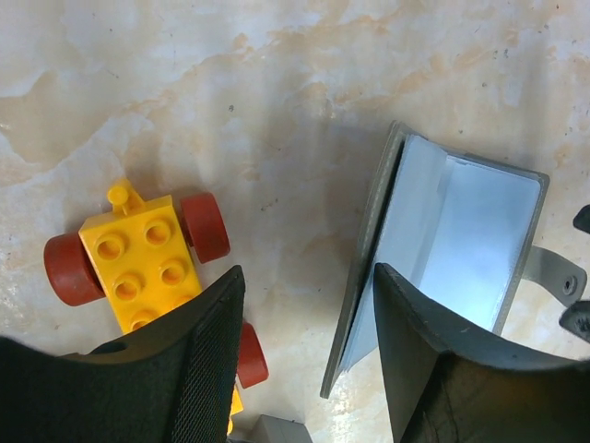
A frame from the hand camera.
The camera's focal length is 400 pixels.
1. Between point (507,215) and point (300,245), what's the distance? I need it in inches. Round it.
4 in
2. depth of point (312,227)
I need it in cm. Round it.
19 cm
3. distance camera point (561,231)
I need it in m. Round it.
0.24 m
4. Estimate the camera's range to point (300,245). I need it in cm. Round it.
19 cm
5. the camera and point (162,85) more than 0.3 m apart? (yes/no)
no
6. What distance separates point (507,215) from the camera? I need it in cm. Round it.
20 cm
